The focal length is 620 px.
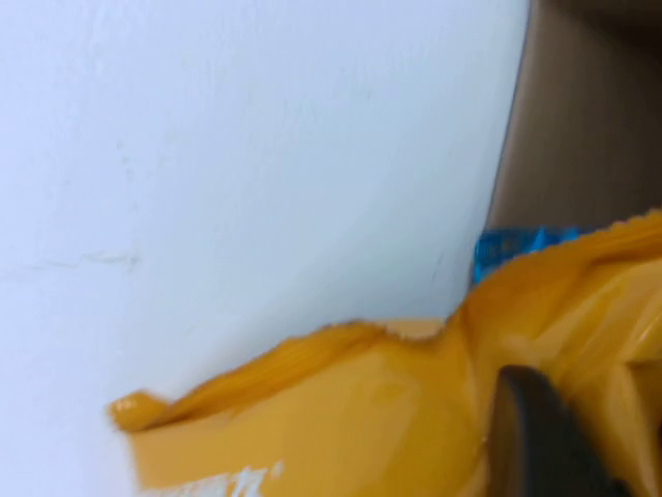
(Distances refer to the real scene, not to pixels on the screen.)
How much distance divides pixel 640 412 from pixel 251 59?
5.53 inches

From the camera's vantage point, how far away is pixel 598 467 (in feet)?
0.26

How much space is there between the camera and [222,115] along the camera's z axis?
7.22 inches

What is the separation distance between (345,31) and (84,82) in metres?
0.08

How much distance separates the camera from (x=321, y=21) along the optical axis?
19.5 centimetres

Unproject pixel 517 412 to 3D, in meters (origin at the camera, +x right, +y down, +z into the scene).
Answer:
(0.029, 0.024, 0.095)

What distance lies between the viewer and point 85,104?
16.9cm

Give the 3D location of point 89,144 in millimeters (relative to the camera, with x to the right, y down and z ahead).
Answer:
(-64, -30, 170)

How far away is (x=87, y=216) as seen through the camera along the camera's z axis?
0.17 metres

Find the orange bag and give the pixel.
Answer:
[341,414]

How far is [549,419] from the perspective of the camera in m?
0.09

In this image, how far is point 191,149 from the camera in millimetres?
180

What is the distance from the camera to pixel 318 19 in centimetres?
19.5
